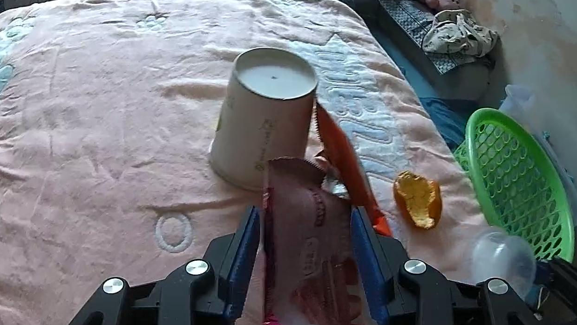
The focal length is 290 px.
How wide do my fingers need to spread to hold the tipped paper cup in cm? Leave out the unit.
5.7
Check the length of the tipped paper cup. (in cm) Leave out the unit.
9.9
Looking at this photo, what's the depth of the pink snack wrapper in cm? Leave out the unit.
12.8
